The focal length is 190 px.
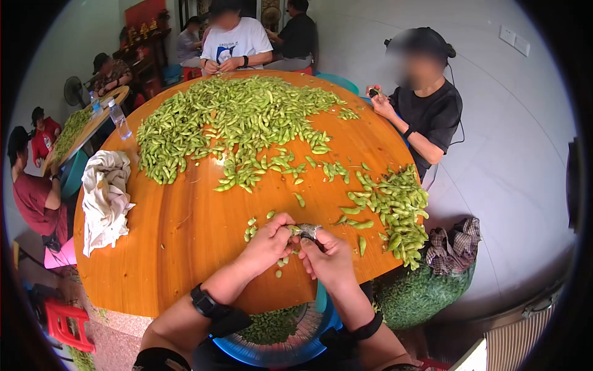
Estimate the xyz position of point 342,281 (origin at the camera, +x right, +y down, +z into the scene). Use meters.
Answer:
(0.072, 0.140, 0.244)

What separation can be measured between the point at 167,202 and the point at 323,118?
1.837ft

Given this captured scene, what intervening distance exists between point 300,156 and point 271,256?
1.004ft

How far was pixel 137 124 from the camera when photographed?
0.59 m

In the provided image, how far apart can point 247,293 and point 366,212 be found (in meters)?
0.31

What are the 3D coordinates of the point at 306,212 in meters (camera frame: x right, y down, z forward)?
(0.030, 0.059, 0.412)

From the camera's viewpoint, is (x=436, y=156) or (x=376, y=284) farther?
(x=376, y=284)

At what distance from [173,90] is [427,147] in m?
1.24

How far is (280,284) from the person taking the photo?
314mm

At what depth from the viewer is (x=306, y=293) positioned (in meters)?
0.31

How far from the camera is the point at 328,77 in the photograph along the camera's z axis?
1.71 m

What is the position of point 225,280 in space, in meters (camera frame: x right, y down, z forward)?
(-0.101, 0.143, 0.248)

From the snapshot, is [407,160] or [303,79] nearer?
[407,160]

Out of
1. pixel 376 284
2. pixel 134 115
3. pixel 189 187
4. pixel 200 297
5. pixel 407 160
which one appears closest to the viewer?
pixel 200 297

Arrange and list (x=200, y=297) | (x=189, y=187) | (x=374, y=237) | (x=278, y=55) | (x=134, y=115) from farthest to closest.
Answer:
(x=278, y=55), (x=134, y=115), (x=189, y=187), (x=374, y=237), (x=200, y=297)

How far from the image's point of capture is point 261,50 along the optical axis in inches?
37.49

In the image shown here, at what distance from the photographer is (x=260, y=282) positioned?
12.28 inches

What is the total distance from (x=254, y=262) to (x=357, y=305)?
0.563 feet

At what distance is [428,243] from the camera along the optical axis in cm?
68.2

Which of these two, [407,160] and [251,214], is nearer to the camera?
[251,214]

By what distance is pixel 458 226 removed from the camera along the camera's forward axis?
67.3cm

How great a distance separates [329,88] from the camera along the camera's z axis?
0.83 meters

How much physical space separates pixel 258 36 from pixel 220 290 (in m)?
1.23
